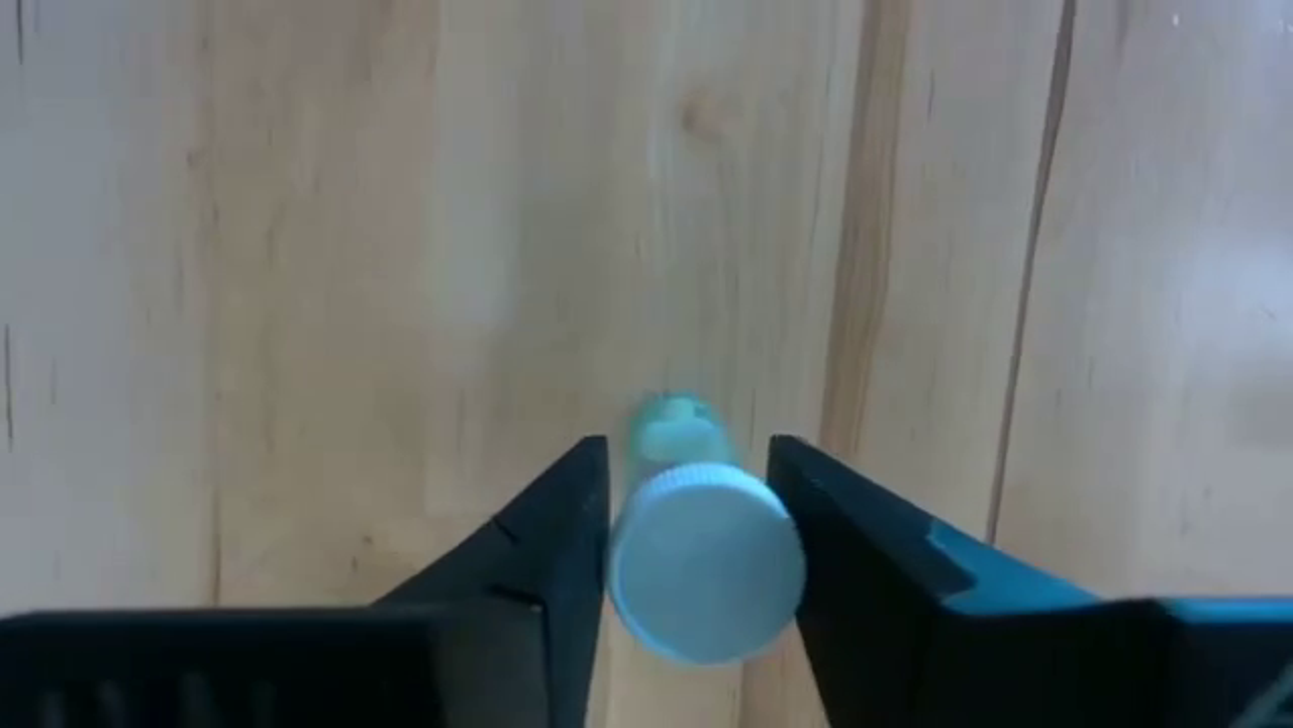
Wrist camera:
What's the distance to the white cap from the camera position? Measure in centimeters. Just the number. 8.2
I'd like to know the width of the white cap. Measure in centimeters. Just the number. 2.5
